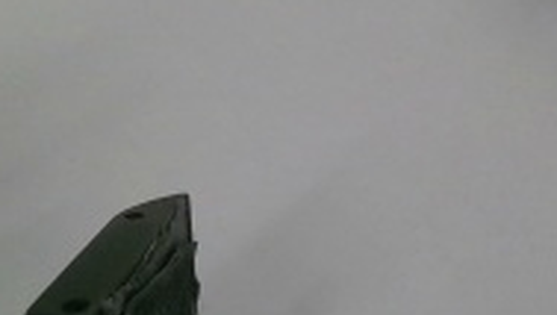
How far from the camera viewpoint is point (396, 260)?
0.17 metres

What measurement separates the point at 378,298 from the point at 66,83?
0.10 m

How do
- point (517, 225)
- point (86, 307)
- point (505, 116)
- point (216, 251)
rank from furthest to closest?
point (505, 116) > point (517, 225) > point (216, 251) > point (86, 307)

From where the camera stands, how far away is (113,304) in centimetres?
7.1

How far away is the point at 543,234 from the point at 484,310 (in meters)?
0.04

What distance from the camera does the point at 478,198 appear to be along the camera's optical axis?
0.632 feet

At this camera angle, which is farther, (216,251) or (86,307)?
(216,251)

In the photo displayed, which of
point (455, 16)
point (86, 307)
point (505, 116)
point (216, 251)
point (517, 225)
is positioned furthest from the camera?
point (455, 16)

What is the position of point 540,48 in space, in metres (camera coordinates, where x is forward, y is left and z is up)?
(0.238, -0.099, 0.041)

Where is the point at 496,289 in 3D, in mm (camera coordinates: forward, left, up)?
(176, -62, -38)

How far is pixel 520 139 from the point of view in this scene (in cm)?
21.0

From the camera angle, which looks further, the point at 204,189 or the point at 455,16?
the point at 455,16

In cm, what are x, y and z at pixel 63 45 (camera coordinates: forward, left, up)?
(19.4, 6.1, 3.1)

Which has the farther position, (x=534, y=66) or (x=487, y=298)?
(x=534, y=66)

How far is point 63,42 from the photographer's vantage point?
7.67 inches

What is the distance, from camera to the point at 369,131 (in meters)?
0.20

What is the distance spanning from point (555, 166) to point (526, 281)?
4.7 centimetres

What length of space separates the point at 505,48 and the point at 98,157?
148 millimetres

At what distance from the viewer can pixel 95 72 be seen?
0.19m

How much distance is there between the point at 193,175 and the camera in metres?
0.18

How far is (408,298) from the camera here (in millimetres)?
169

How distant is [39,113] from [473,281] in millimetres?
128
